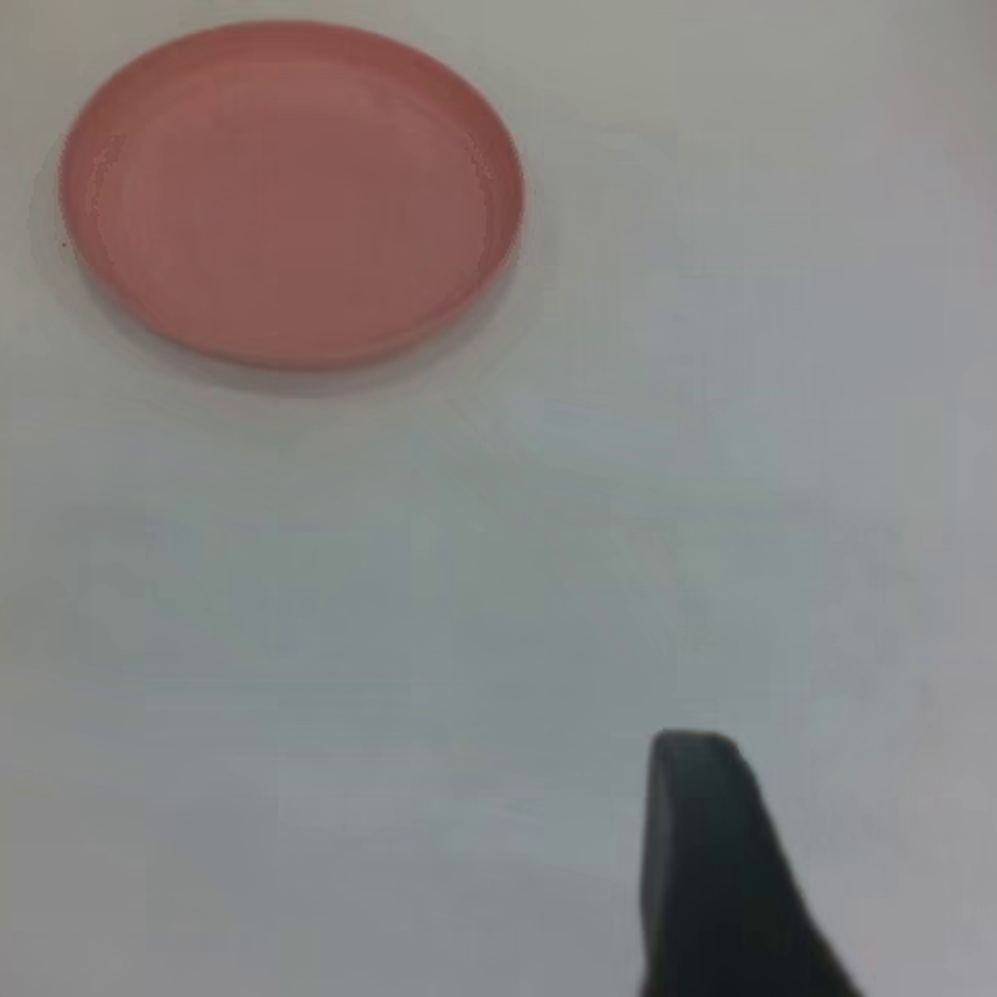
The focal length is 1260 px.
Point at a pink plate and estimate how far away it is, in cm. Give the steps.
Location: (293, 192)
Opposite edges: (61, 195), (522, 195)
Apparent size = 522 − 61 = 461 px
Real size ≈ 20.6 cm
Depth = focal length × real size / apparent size = 1260 × 20.6 / 461 = 56.3 cm
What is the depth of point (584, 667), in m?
0.468
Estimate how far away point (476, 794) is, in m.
0.440
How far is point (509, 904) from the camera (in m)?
0.421
